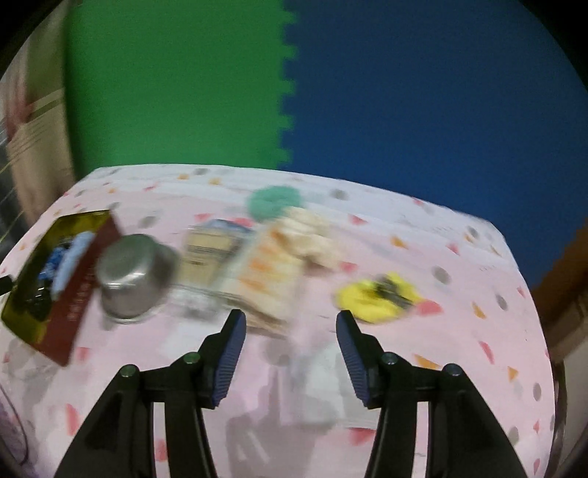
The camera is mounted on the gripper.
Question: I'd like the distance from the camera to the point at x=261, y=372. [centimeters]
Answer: It's 18 centimeters away.

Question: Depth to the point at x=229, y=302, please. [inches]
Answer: That's 7 inches.

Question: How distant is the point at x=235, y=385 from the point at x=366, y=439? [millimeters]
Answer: Looks like 129 millimeters.

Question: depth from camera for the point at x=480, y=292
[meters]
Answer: I'd estimate 0.26 meters.

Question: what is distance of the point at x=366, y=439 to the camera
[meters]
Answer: Around 0.14 meters.

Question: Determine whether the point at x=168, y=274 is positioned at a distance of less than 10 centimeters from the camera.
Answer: No.

